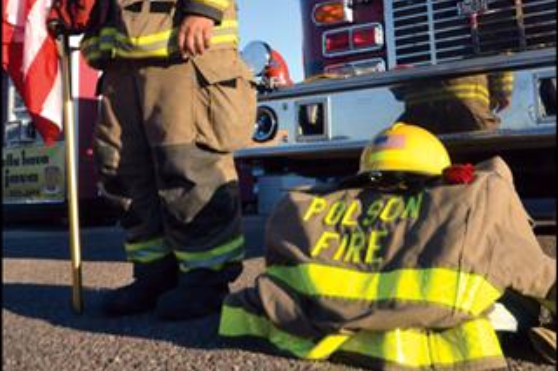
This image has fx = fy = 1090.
Compute the depth of the firefighter at (171, 46) in camera coordinates. ~3.47 meters
Looking at this photo, what's the depth of the yellow firefighter helmet on ground at (403, 152)? ~3.23 meters
Along the viewing direction, how far away is the surface at (351, 316)? ~2.82 meters
